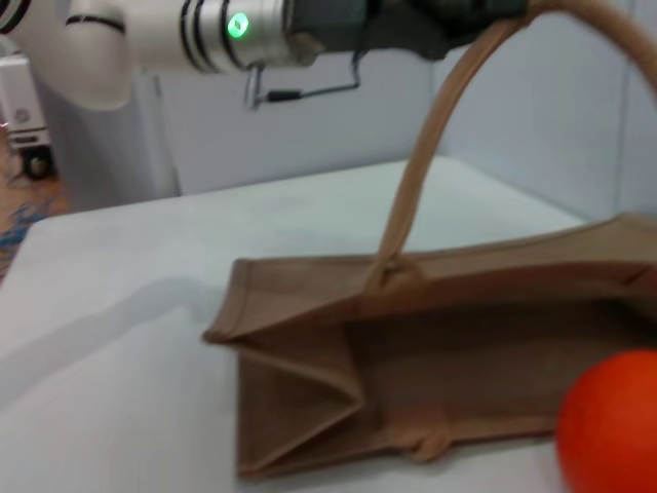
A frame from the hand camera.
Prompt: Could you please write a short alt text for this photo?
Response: An open brown bag on a white table with a robot arm behind it.

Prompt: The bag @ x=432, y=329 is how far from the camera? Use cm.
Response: 48.0 centimetres

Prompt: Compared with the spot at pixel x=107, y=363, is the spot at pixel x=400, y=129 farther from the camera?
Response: yep

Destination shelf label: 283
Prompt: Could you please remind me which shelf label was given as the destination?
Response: The destination shelf label is 283.

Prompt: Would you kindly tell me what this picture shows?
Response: The picture shows a brown bag lying open on a white surface, with a round red-orange object in front of it and a white robot arm above.

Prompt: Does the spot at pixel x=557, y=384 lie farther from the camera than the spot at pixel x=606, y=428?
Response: yep

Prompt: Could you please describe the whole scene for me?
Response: An open brown bag with a looped handle lies on a white table, and part of a bright red-orange round object is visible at the lower right. A white robot arm with black bands and a glowing green light reaches across the top. Pale grey panels stand behind the table, and some of the floor and a piece of equipment can be seen at the far left.

